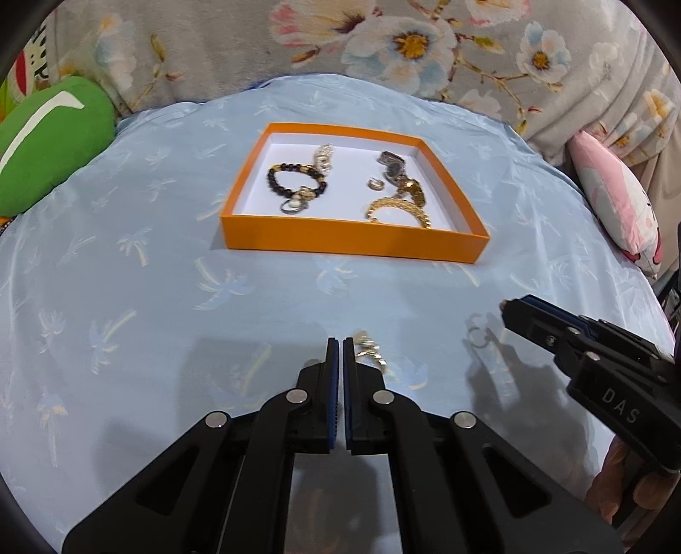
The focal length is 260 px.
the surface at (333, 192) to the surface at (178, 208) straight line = 152 mm
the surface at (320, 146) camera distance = 307 mm
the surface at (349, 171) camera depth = 277 mm
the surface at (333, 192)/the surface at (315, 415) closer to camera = The surface at (315, 415)
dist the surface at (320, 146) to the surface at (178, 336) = 277 mm
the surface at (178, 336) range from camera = 133 mm
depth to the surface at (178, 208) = 206 mm
